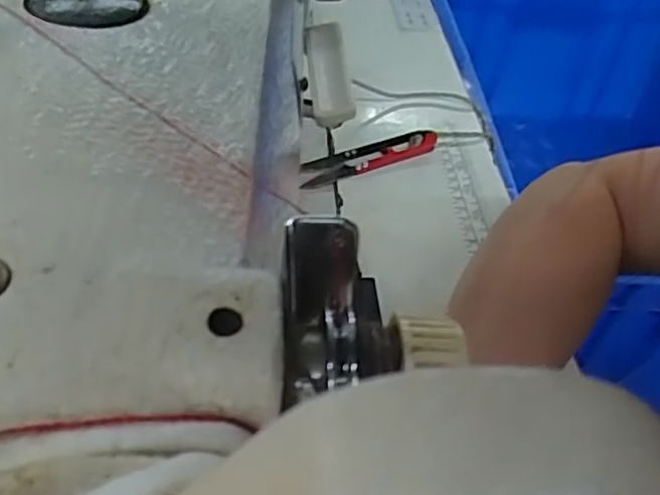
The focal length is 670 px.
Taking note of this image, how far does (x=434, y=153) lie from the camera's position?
46.9 centimetres

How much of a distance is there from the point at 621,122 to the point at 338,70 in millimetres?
721

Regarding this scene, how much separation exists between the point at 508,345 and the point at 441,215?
142 millimetres

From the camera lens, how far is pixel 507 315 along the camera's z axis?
30.2 centimetres

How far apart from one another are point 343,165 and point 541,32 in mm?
605

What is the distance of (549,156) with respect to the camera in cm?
102.1

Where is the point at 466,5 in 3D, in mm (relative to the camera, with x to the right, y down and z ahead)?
(178, -315, 878)

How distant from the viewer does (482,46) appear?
35.78 inches

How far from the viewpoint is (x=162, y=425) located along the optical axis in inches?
2.60

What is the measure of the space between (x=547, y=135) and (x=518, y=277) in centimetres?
75.6

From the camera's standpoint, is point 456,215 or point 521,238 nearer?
point 521,238

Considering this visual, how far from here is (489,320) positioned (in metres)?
0.297

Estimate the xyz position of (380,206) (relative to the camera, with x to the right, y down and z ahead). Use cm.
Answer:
(3.2, -2.6, 42.8)

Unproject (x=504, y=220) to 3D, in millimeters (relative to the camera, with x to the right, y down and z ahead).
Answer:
(92, -14, 357)

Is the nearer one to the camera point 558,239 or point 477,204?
point 558,239

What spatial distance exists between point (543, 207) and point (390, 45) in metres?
0.326

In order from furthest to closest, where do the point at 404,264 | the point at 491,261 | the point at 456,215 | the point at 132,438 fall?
the point at 456,215, the point at 404,264, the point at 491,261, the point at 132,438

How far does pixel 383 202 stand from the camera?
1.415 ft

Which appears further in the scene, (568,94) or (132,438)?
(568,94)

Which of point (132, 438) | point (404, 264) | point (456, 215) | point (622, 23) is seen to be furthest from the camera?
point (622, 23)

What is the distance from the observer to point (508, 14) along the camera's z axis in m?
0.901

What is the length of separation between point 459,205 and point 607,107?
680 mm

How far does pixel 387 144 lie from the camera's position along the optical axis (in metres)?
0.467
